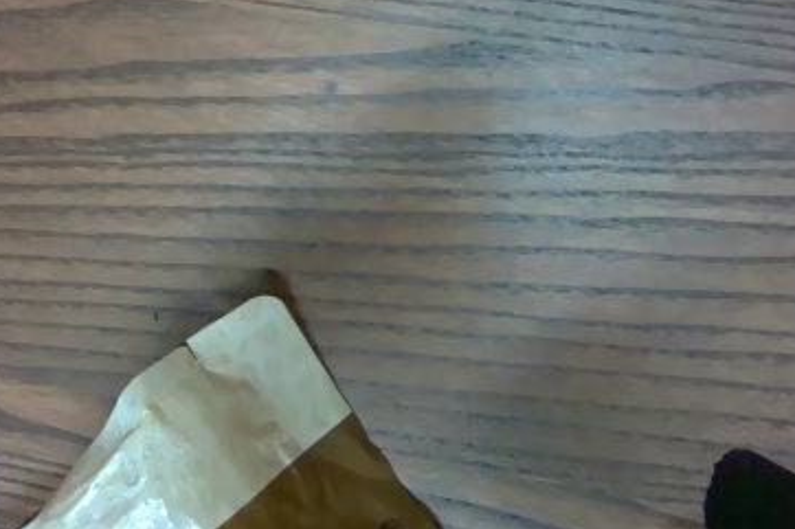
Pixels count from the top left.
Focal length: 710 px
Figure out the distance from the fingertips to the snack bag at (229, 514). I need it in inches. Digits only.
4.1

